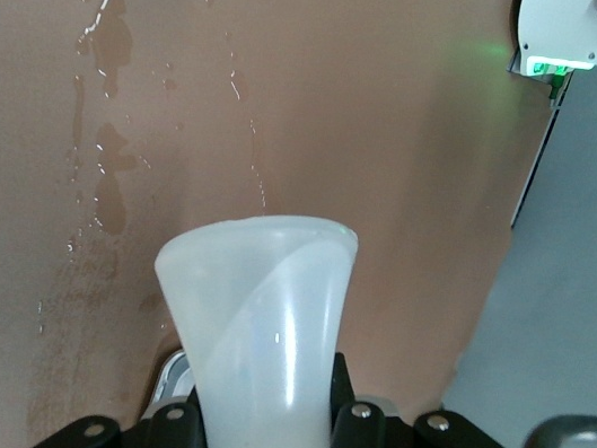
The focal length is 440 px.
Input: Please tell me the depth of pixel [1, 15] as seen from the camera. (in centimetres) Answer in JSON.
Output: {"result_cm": 24.5}
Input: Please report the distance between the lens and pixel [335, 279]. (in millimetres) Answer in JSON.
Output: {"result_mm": 133}
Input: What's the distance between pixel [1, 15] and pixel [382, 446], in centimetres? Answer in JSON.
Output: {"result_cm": 29.0}
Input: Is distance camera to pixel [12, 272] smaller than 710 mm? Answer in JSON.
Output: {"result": true}
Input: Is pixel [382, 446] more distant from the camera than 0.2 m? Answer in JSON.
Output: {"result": false}
